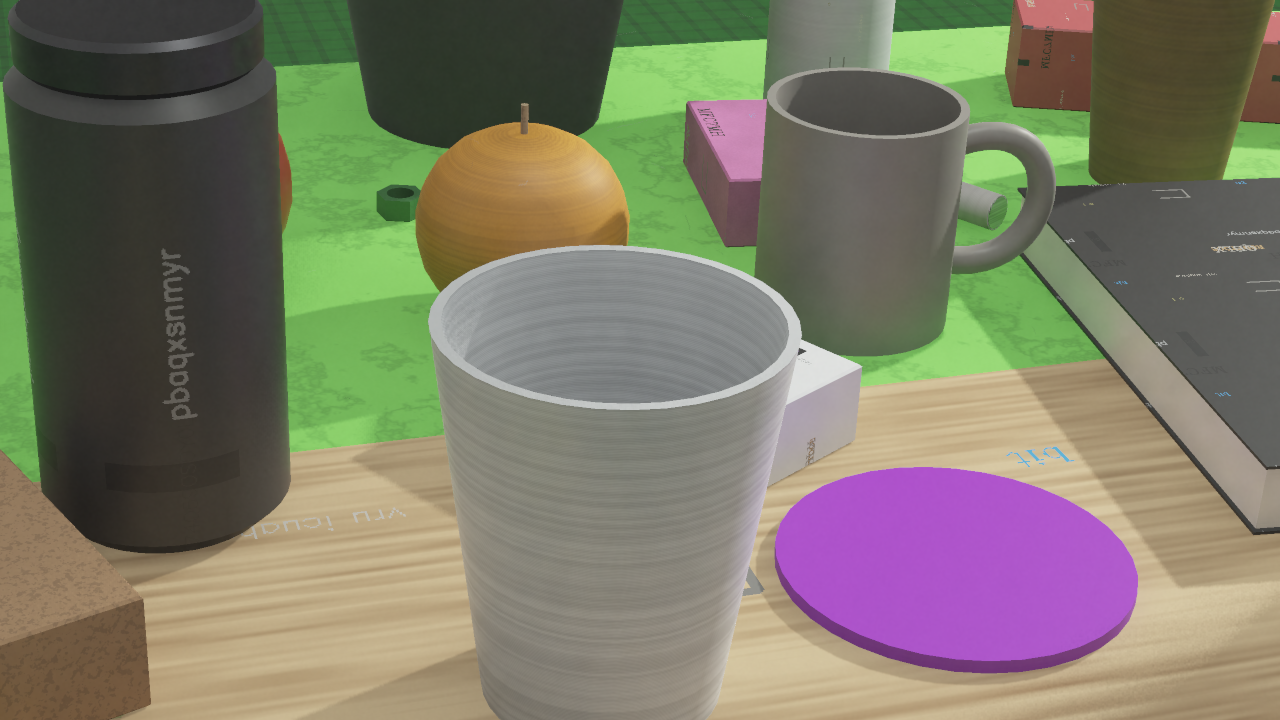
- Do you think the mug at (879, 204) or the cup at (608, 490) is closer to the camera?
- the cup
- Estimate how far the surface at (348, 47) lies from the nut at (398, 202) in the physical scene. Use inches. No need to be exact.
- roughly 91 inches
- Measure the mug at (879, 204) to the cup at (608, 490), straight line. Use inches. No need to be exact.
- roughly 10 inches
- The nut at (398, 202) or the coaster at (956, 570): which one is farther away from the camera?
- the nut
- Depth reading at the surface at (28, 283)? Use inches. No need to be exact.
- roughly 23 inches
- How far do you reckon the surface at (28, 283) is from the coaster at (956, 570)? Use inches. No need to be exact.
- roughly 11 inches
